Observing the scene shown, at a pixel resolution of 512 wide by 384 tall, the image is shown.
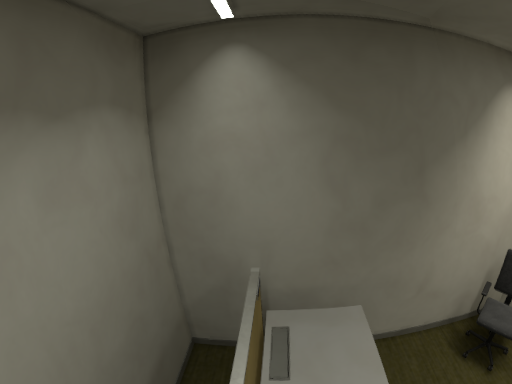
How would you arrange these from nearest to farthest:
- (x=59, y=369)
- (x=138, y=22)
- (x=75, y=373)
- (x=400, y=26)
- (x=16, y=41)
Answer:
1. (x=16, y=41)
2. (x=59, y=369)
3. (x=75, y=373)
4. (x=138, y=22)
5. (x=400, y=26)

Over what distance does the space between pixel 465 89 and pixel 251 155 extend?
1.686m

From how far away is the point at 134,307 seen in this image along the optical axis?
4.364ft

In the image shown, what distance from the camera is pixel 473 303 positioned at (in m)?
1.861

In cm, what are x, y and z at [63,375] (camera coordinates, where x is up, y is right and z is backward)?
(-76.4, -80.2, -65.6)

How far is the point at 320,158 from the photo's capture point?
160.4 centimetres

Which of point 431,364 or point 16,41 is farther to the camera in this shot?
point 431,364

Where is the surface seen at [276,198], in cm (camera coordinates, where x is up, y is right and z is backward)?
(-4.3, 13.7, -170.6)

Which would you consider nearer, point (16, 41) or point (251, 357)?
point (16, 41)

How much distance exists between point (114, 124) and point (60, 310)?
0.988 meters

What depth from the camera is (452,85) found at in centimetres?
135.1

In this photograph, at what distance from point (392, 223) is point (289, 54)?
53.81 inches

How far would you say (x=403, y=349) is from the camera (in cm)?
181.6

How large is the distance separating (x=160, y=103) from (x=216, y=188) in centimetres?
70.1

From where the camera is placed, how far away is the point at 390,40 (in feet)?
4.351

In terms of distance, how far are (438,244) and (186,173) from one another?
6.717ft

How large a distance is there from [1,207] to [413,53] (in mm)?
2282

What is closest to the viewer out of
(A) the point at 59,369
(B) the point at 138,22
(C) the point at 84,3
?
(A) the point at 59,369

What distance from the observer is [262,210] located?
1.739m

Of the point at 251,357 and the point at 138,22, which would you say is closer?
the point at 251,357

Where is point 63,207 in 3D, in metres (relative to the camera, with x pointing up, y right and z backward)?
(-0.065, -0.807, -0.865)

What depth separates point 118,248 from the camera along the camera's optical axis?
1255mm

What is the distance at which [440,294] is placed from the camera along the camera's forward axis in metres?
1.844
